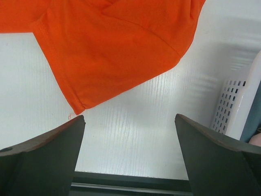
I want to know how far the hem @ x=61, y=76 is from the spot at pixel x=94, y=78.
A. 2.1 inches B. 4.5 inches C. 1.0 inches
A
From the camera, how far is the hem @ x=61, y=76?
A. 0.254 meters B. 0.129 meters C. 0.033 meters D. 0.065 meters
A
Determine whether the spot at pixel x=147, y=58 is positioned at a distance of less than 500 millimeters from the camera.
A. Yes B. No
A
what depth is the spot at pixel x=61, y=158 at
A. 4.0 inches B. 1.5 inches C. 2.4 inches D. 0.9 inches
A
